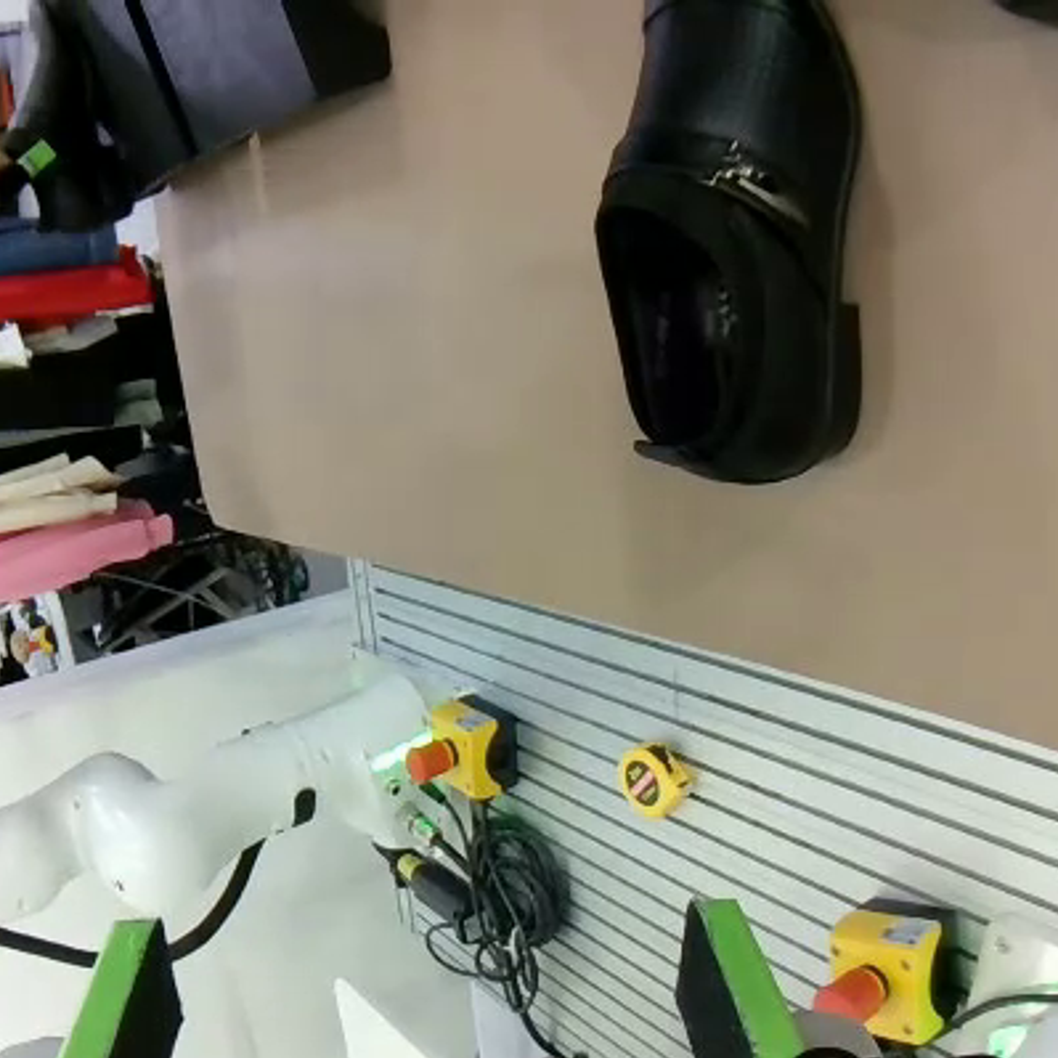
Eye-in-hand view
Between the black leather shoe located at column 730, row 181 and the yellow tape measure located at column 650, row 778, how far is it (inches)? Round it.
approx. 21 in
